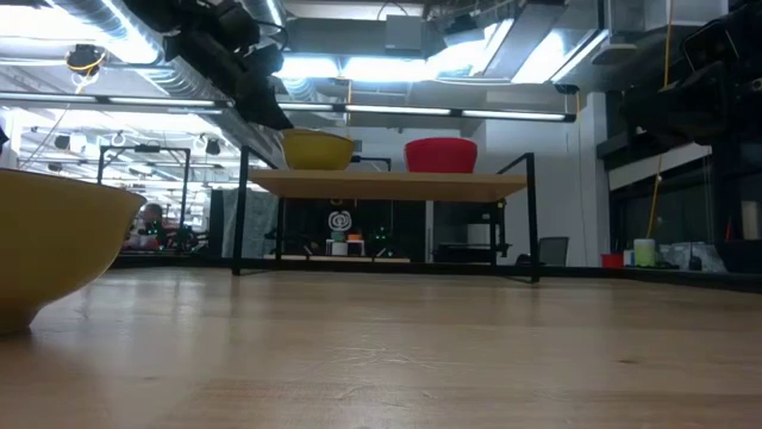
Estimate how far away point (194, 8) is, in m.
0.554
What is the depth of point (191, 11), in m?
0.550
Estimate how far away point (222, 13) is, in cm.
61.2
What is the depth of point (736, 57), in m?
0.345
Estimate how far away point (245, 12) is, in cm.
63.1
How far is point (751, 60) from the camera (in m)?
0.335
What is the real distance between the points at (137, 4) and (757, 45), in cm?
70.4
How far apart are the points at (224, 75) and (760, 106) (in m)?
0.627
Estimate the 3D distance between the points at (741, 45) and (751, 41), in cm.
0.7
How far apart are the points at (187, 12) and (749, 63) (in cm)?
65.7
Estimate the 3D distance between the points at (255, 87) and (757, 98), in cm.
53.7
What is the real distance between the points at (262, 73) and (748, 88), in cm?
52.3
